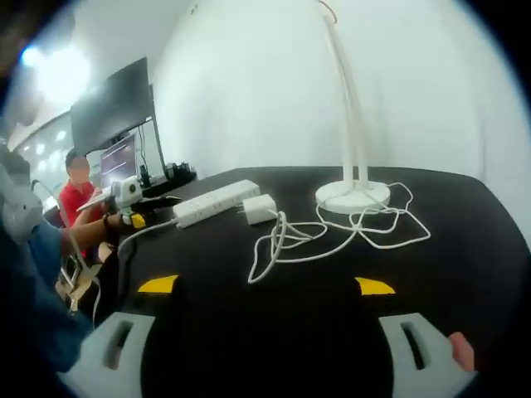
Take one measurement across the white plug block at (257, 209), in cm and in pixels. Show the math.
Physical size ~ 5.2 cm
Edges: (244, 213), (276, 205)
Size in the image = sqrt((276 - 244)**2 + (213 - 205)**2) = 33 px
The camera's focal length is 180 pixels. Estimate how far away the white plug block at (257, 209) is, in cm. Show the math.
Distance = focal length * physical size / size in the image = 180 * 5.2 / 33 = 28.4 cm
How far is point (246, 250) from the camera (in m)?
0.22
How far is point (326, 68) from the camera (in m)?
0.47
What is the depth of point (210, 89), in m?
0.96
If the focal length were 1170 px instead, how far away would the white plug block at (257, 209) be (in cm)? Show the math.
Distance = focal length * physical size / size in the image = 1170 * 5.2 / 33 = 184.4 cm
